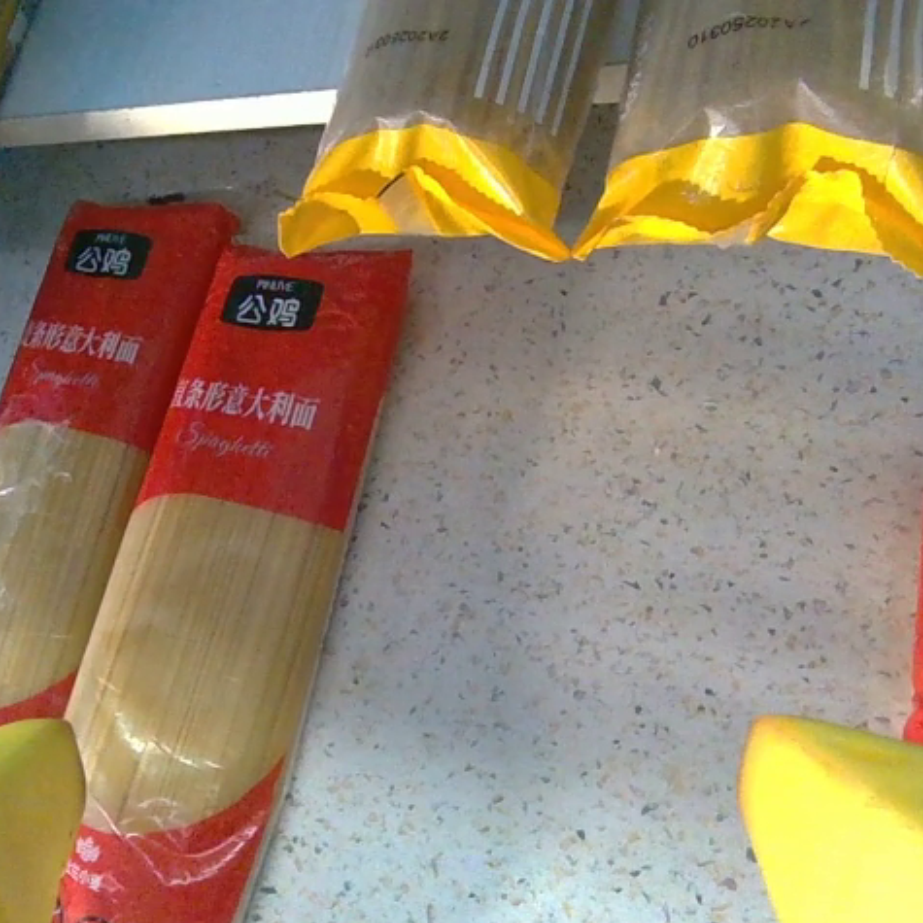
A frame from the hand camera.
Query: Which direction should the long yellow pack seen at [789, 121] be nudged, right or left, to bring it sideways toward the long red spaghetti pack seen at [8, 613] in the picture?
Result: left
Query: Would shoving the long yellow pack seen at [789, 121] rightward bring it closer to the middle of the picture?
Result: no
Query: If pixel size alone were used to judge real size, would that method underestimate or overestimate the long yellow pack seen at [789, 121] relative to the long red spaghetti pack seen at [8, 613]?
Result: overestimate
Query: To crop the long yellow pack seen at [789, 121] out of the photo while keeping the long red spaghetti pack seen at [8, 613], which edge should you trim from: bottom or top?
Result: top
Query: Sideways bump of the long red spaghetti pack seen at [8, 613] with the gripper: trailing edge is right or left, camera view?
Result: right
